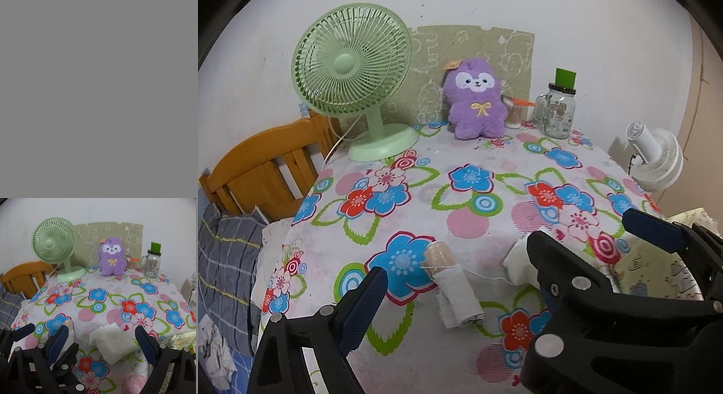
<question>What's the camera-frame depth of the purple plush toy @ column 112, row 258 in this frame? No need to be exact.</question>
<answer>Around 41 centimeters.</answer>
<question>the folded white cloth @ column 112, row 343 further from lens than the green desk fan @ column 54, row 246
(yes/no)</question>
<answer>No.</answer>
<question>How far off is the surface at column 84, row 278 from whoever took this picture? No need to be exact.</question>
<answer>Around 45 centimeters.</answer>
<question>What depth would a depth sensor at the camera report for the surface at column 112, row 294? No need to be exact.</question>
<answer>Around 34 centimeters.</answer>
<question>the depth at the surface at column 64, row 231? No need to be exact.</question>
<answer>Around 27 centimeters.</answer>
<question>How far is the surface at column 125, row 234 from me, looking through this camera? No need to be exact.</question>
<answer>Around 43 centimeters.</answer>
